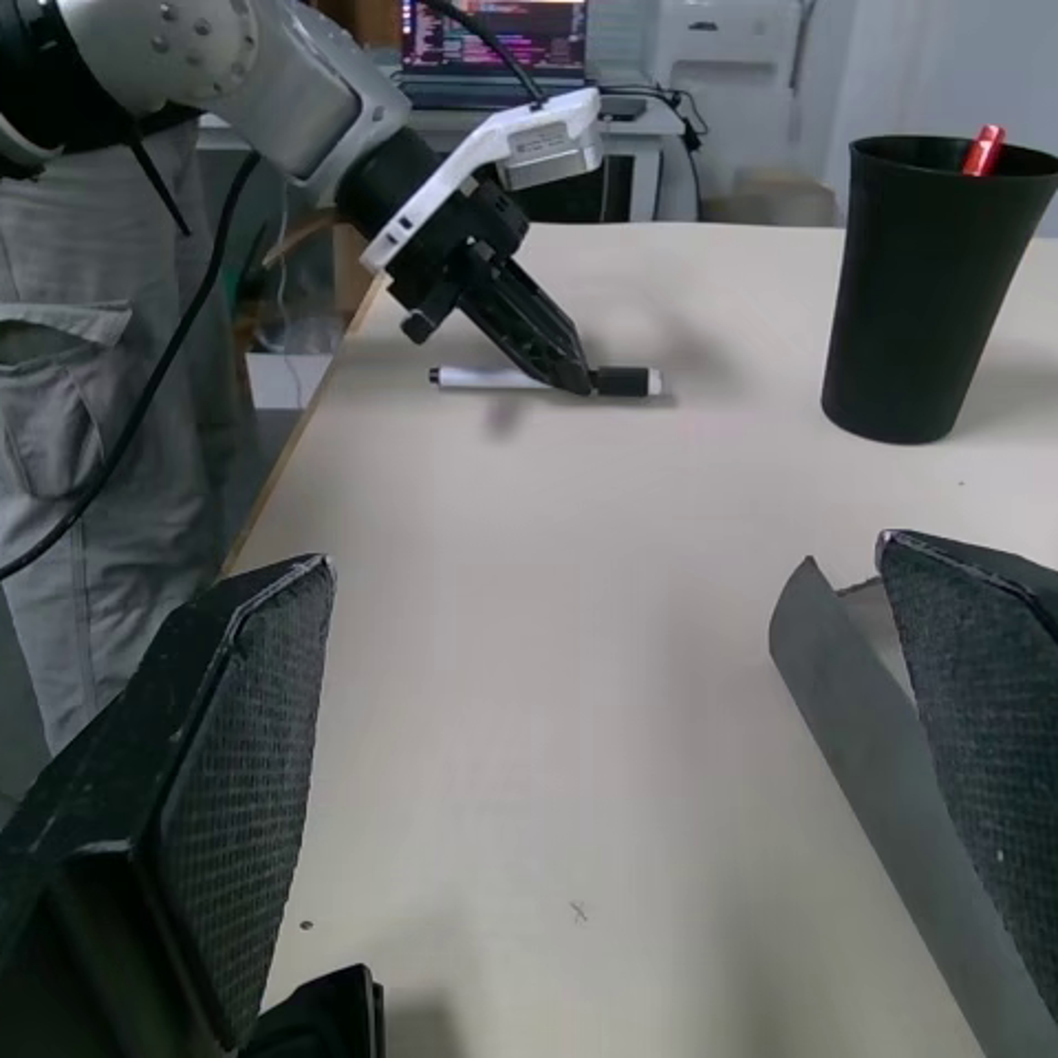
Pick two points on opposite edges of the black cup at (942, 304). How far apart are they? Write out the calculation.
Actual size: about 12.9 cm
Edges: (927, 442), (962, 139)
Apparent size = sqrt((962 - 927)^2 + (442 - 139)^2) = 305 px
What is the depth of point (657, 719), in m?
0.240
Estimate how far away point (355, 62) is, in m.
0.370
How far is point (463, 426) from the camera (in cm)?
37.9
